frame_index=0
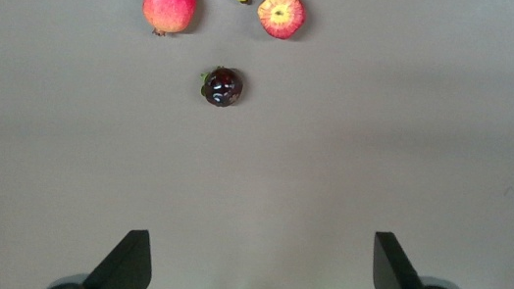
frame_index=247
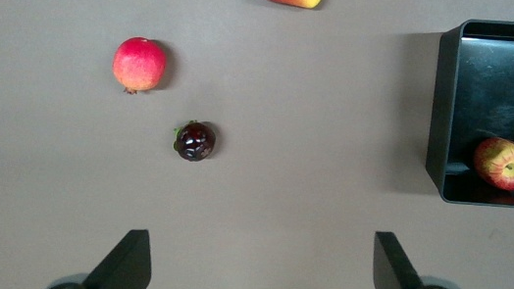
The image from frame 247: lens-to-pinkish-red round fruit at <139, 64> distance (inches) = 21
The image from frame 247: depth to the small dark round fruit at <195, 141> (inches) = 23
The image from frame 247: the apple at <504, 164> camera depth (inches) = 21
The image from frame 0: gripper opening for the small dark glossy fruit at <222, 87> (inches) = 2
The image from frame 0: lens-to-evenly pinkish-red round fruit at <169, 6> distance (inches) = 21
